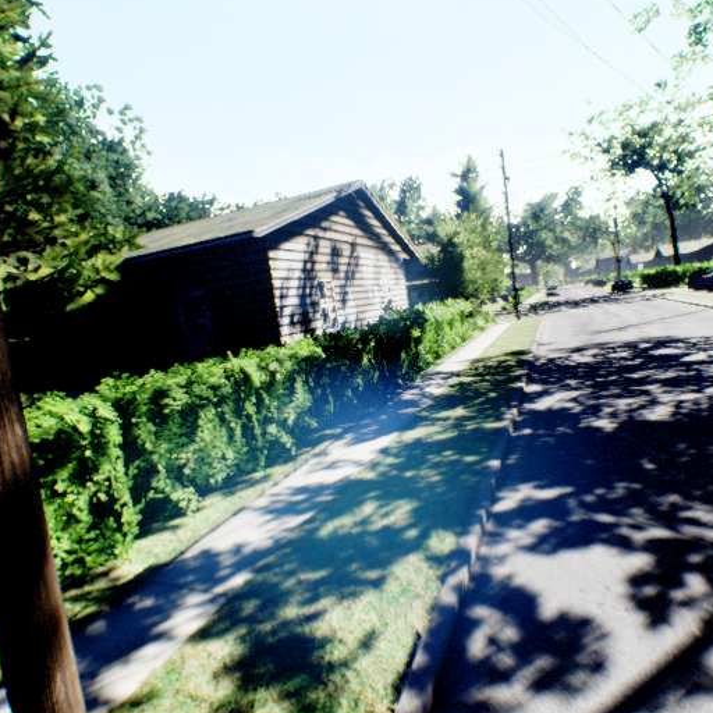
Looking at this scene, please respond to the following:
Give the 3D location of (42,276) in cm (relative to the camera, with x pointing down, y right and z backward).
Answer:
(-177, -685, -988)

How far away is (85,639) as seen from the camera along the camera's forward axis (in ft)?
13.3

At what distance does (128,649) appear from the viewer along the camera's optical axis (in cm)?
384

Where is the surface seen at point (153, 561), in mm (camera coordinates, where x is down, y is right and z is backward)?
(2332, -2305, -5200)

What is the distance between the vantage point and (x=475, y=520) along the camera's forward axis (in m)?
5.10

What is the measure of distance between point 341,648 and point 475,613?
1.17 m

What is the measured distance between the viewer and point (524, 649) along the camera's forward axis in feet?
11.1

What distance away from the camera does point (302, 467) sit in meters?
7.65

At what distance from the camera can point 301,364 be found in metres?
8.75

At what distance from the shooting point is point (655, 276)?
54.5 m

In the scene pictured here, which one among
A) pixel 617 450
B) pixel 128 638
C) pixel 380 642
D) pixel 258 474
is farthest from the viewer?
pixel 258 474

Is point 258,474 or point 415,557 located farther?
point 258,474

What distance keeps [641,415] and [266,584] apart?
729 centimetres

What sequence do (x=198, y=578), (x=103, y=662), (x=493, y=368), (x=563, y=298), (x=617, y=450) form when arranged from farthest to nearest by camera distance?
1. (x=563, y=298)
2. (x=493, y=368)
3. (x=617, y=450)
4. (x=198, y=578)
5. (x=103, y=662)

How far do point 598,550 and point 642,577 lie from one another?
49cm

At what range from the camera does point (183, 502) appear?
625 cm

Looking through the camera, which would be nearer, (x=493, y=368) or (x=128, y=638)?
(x=128, y=638)

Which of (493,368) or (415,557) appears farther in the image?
(493,368)

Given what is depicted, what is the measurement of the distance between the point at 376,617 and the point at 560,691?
4.68 feet

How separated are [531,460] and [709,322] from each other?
58.4 feet

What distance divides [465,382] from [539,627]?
9484 millimetres

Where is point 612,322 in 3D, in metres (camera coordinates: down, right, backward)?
(-1.89, 13.88, -23.78)

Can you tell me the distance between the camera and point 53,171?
9516mm
